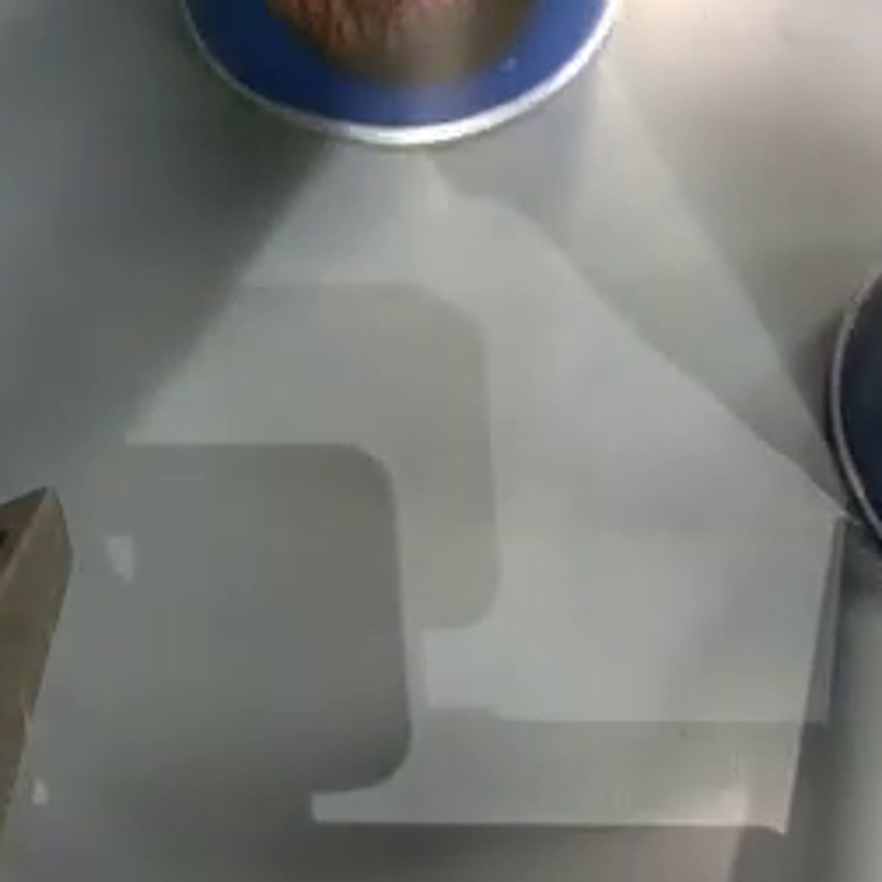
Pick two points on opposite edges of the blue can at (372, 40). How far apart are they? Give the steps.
Actual span ≈ 5.9 cm
Edges: (197, 40), (600, 40)
Span in pixels = 600 - 197 = 403 px
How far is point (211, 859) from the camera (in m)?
0.142
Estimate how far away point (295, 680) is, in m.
0.149
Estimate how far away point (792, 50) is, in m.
0.177
